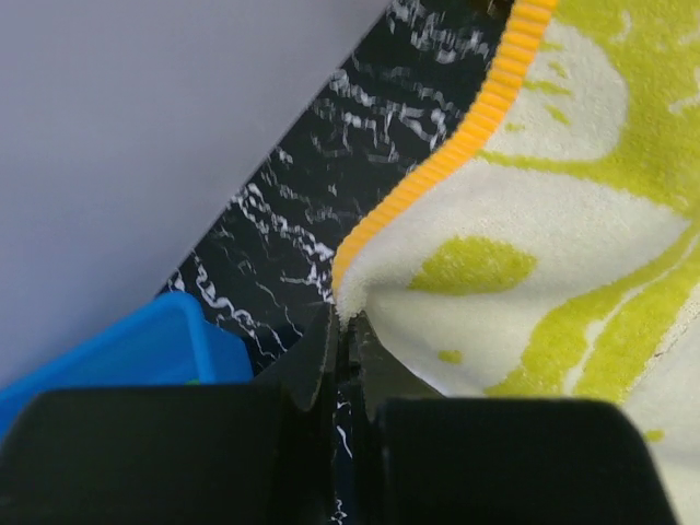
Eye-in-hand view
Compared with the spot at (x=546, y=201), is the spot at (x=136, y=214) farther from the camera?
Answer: Yep
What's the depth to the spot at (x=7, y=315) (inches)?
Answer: 19.8 inches
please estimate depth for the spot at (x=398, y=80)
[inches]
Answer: 22.3 inches
